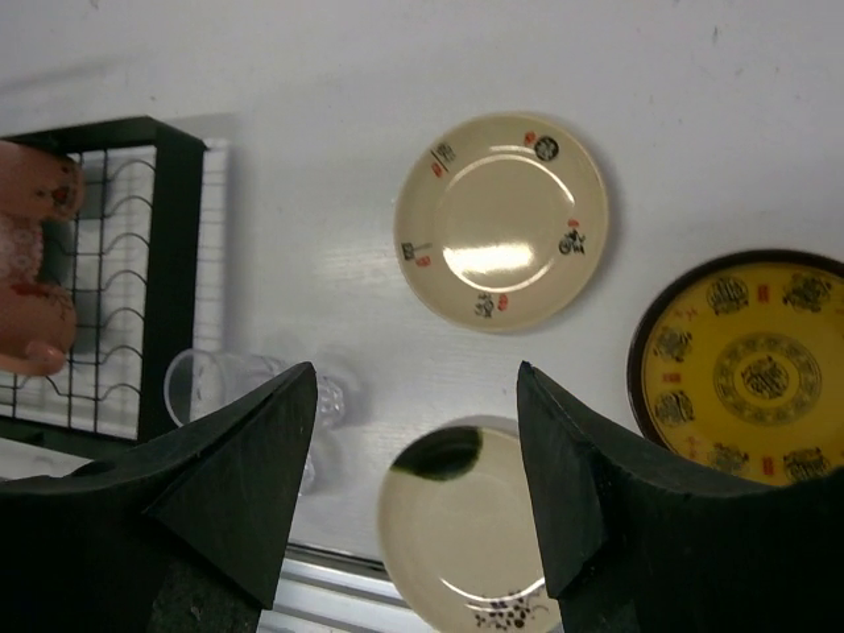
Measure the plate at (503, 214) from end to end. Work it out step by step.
Actual span ~ 15.0 cm
Endpoints: (501, 115), (501, 330)
Span in the image = 330 - 115 = 215 px
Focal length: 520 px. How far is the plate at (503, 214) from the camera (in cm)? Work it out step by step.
Distance from the camera = focal length * actual span / span in the image = 520 * 15.0 / 215 = 36.3 cm
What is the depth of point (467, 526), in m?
0.37
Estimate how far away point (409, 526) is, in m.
0.39
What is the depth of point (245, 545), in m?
0.10
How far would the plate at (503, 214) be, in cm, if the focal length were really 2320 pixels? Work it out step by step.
Distance from the camera = focal length * actual span / span in the image = 2320 * 15.0 / 215 = 161.9 cm
